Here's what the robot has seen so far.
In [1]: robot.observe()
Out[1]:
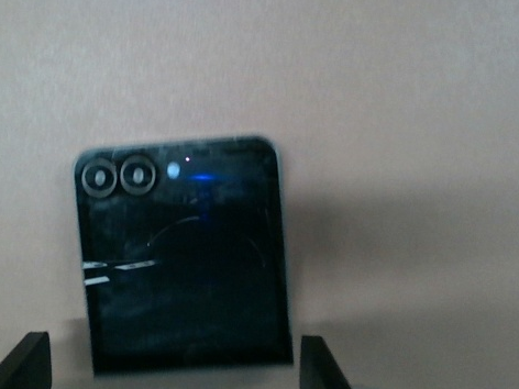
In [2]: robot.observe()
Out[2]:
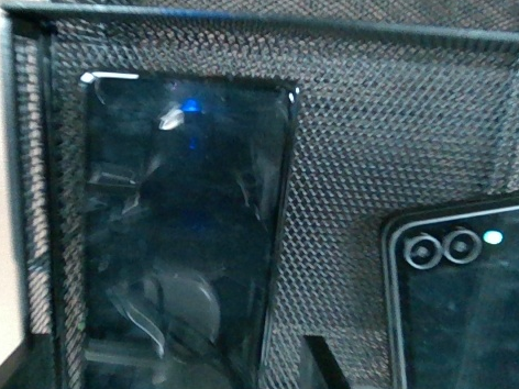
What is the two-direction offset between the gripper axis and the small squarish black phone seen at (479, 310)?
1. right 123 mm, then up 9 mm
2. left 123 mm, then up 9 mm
1
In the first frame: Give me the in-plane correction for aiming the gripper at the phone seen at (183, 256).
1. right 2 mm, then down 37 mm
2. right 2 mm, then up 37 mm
2
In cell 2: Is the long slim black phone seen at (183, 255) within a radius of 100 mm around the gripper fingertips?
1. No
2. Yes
2
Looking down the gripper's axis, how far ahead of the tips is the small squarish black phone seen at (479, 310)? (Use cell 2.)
10 mm
